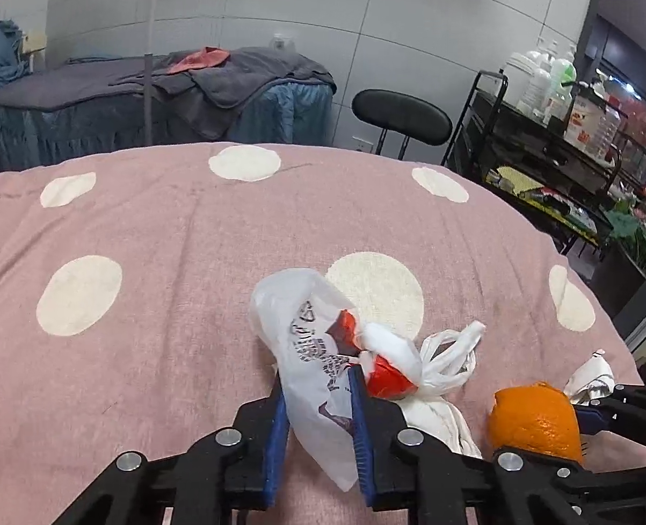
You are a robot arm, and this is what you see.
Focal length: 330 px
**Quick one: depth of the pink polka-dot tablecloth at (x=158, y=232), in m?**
0.224

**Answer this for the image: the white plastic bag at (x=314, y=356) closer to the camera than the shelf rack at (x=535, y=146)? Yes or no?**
yes

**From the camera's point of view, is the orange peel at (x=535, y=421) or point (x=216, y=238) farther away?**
point (x=216, y=238)

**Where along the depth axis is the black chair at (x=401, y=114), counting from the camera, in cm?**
93.6

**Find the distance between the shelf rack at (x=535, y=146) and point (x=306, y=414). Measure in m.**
0.769

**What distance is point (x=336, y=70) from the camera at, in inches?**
43.3

